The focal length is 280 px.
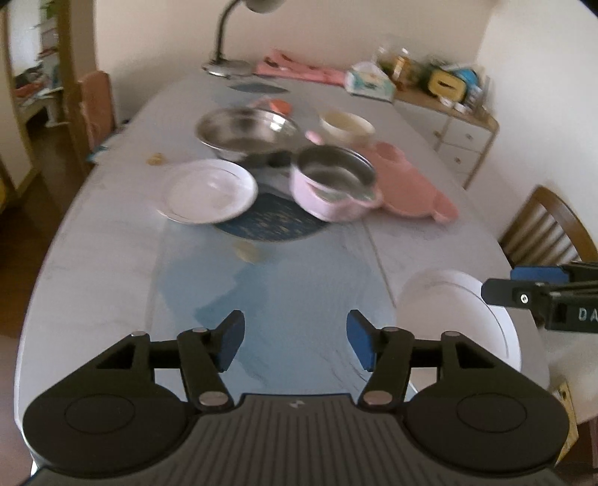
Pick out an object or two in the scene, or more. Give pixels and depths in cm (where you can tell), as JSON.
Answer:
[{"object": "pink mouse-shaped dish", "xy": [407, 183], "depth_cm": 50.2}, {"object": "steel bowl", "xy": [247, 131], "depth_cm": 51.3}, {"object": "small white plate", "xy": [211, 191], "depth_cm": 41.7}, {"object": "cream bowl", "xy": [346, 125]}, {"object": "dark blue round mat", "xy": [269, 224], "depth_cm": 39.2}, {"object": "large white plate", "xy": [449, 310], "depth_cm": 32.5}]

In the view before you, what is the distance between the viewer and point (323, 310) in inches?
12.49

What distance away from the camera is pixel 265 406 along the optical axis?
56 millimetres

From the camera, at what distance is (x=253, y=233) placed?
0.378 metres

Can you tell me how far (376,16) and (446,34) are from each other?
0.377 metres

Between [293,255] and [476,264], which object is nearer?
[293,255]

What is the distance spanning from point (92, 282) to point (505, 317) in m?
0.552

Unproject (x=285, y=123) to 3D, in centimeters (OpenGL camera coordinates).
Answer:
(-2.0, 24.3, -50.5)

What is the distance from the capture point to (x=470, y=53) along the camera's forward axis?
3.169ft

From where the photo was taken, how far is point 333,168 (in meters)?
0.439

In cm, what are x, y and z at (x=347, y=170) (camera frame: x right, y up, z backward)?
(8.4, 12.6, -43.6)

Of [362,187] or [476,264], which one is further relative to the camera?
[476,264]

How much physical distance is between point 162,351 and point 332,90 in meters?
0.980

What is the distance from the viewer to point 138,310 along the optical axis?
0.275 metres

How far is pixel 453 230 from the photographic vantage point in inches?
17.83

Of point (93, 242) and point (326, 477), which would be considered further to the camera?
point (93, 242)

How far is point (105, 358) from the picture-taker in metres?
0.070

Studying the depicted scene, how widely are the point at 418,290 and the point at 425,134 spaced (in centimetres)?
95.1
